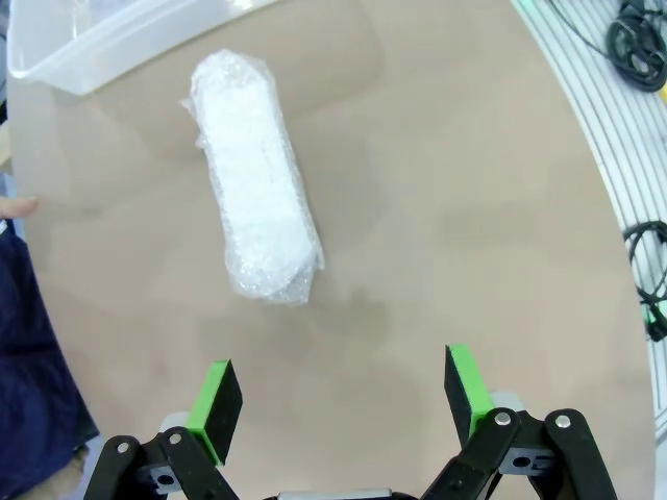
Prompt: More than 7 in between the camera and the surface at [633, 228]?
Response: Yes.

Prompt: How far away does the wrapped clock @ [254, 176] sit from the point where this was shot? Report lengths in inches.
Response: Maybe 9.5 in.

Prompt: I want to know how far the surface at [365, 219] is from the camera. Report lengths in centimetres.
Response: Maybe 32.1 cm.

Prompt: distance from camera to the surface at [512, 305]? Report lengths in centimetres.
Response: 32.5 cm or so.

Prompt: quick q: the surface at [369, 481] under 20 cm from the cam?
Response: No.

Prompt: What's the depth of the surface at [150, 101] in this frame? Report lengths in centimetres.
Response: Depth: 31.6 cm.

